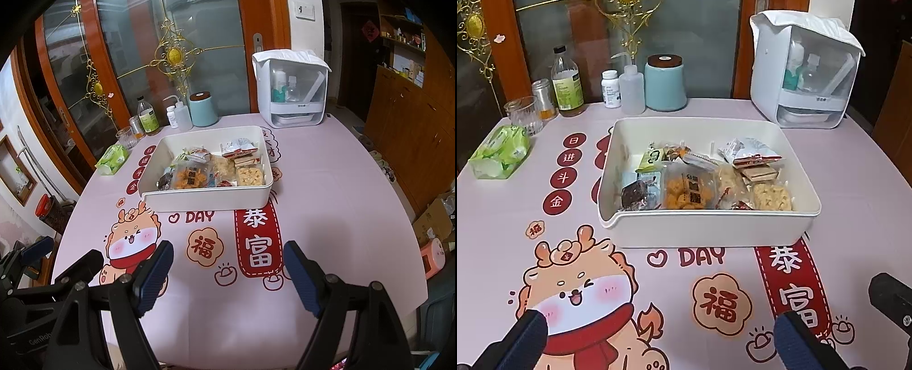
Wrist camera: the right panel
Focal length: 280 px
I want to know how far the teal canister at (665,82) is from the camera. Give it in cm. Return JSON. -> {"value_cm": 65.1}
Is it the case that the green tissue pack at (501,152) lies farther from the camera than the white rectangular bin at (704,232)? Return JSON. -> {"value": true}
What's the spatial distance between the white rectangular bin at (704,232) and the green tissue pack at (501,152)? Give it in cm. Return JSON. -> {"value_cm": 46.1}
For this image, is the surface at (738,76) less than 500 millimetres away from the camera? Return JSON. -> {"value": false}
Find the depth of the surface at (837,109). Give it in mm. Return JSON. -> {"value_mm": 654}
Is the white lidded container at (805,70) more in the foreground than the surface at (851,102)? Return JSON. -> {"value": true}
